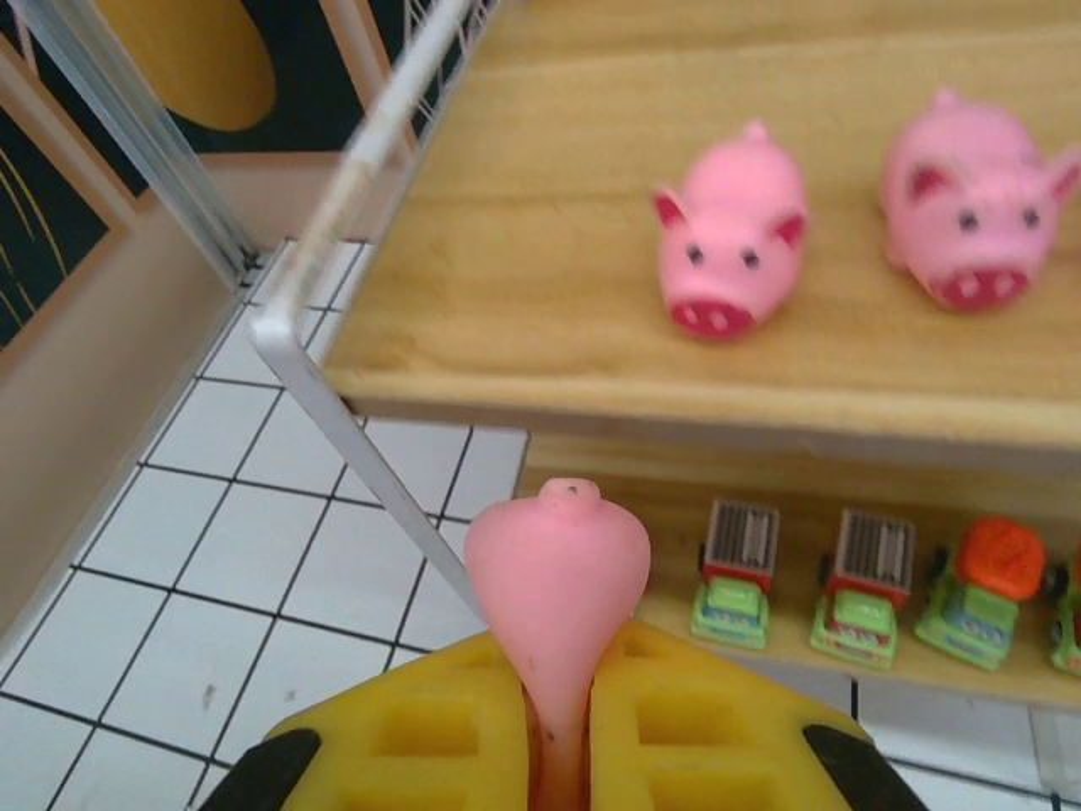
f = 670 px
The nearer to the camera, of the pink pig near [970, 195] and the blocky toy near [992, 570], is the pink pig.
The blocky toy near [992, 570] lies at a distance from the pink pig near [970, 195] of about 172 millimetres.
